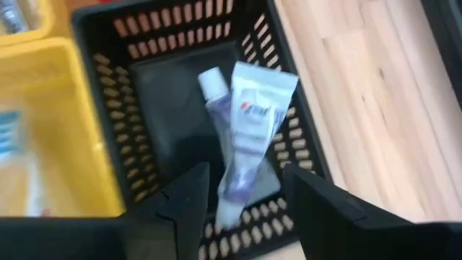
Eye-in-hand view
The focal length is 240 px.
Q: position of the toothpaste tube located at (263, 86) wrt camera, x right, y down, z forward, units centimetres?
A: (1.9, -2.6, 13.3)
